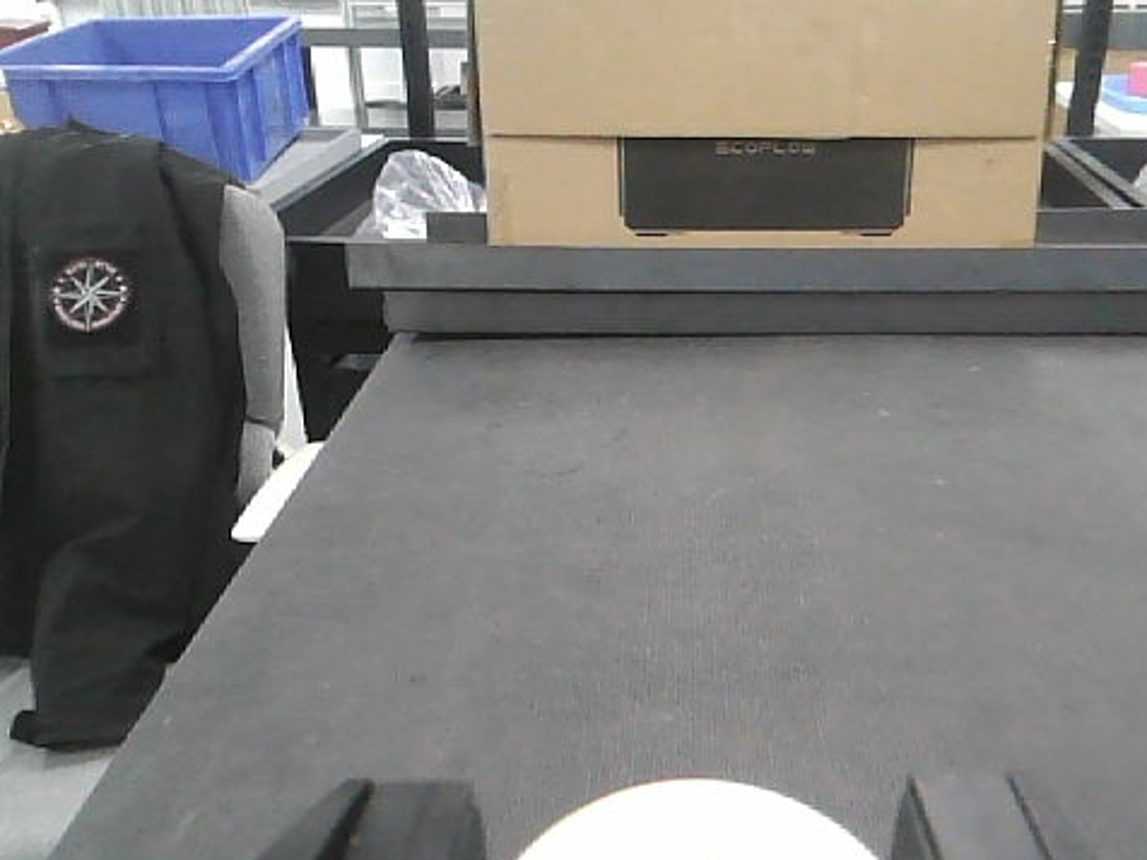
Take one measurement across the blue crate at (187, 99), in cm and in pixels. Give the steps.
Actual size ≈ 38.6 cm
Edge pixels: (16, 104), (305, 96)
Size in the image = √((305 − 16)² + (104 − 96)²) = 289 px
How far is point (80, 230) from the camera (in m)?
1.060
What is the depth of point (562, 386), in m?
0.911
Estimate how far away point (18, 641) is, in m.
1.083
